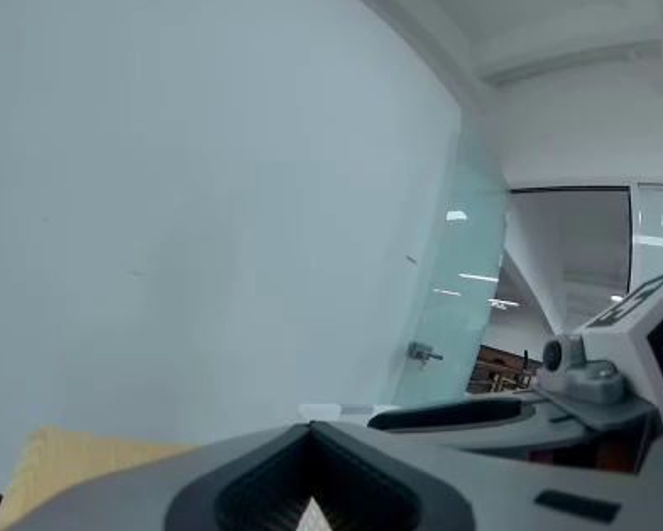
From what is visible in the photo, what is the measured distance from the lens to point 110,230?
52.9 cm

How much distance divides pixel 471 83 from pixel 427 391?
2.434 metres

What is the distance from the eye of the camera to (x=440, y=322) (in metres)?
1.267

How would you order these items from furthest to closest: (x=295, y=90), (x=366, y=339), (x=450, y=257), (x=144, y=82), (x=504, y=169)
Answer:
(x=504, y=169)
(x=450, y=257)
(x=366, y=339)
(x=295, y=90)
(x=144, y=82)

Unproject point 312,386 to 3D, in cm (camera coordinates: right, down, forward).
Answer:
(-7.2, 47.5, 93.0)

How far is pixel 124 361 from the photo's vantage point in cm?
54.8

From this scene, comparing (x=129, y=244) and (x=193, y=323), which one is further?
(x=193, y=323)

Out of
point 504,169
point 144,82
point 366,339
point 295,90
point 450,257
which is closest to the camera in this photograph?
point 144,82

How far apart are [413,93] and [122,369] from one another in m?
1.649

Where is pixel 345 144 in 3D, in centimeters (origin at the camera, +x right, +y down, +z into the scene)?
(5.9, -46.3, 94.8)

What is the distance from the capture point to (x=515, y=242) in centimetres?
246.2

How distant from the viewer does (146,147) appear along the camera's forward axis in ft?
1.861

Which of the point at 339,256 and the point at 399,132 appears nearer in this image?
the point at 339,256

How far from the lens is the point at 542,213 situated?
2.544 m

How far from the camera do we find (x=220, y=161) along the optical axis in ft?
2.265

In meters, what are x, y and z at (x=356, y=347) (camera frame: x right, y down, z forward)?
(0.108, 0.349, 1.053)

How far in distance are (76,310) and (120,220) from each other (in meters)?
0.267

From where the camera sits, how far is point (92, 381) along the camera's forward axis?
1.605 feet

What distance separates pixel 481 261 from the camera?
1502 millimetres

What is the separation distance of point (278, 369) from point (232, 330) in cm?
23.0

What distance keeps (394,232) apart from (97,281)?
1.098 meters

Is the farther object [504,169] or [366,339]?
[504,169]

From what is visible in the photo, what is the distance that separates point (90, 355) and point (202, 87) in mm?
834
